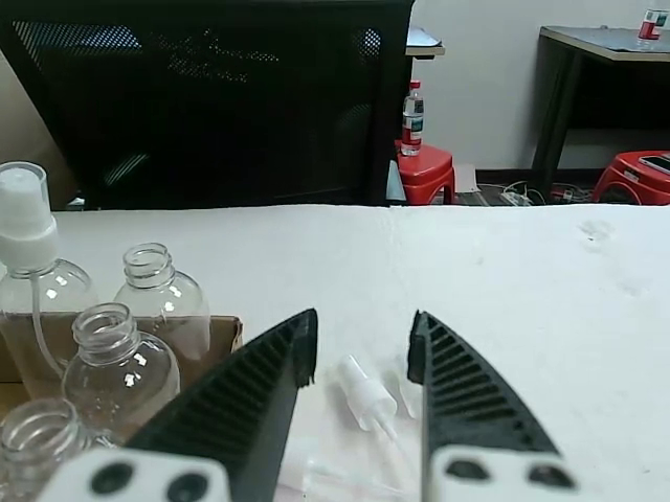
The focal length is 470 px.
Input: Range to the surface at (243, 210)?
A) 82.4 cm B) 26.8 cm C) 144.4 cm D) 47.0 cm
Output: D
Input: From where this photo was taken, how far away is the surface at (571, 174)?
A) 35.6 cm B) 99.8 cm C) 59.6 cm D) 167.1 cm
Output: D
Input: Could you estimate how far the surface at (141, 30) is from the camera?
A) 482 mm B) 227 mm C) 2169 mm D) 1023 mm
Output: A
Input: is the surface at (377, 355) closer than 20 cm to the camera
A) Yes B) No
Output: B
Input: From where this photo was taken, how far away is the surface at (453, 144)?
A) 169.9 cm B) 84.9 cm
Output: A
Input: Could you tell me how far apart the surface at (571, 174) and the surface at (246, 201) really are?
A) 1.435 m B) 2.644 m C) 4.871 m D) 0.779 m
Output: A
